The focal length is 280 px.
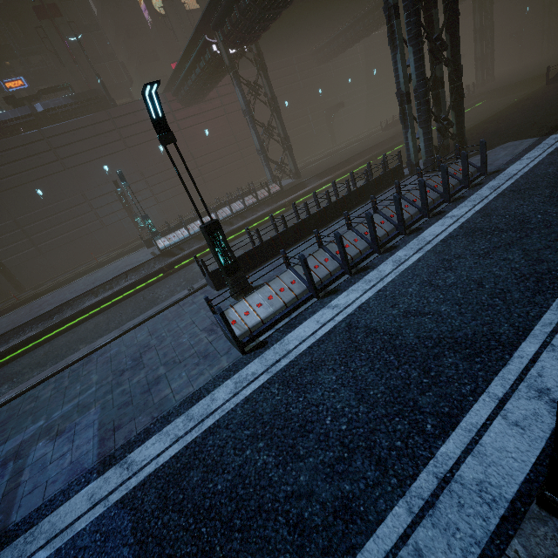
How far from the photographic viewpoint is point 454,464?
318 cm

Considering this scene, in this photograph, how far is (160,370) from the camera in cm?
691

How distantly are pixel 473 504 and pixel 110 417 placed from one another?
653cm

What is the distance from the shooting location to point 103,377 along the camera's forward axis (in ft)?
24.8

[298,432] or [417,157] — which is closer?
[298,432]

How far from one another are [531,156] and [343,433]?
1248cm

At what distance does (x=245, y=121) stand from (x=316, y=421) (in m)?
37.9

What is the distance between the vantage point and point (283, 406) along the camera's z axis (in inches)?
184

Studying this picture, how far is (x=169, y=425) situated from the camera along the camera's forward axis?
5219 mm

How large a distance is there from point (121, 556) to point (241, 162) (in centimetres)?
3677

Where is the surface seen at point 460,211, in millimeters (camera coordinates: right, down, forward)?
(5548, -2062, 8516)

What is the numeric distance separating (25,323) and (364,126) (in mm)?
48549

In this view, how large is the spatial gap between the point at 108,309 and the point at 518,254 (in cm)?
1811

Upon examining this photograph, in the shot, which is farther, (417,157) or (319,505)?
(417,157)

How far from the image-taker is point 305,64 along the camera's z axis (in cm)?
3722

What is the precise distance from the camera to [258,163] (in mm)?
36812

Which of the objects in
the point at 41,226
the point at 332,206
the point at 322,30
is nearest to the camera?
the point at 332,206

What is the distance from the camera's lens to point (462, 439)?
3355 millimetres

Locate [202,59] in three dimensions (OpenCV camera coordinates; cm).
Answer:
(-599, -1723, 2192)

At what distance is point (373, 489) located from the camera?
325 centimetres

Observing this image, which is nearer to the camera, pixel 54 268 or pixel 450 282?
pixel 450 282

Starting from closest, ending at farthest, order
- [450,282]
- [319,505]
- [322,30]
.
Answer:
[319,505], [450,282], [322,30]

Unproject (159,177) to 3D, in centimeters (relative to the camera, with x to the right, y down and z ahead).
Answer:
(-1328, -1125, 3091)
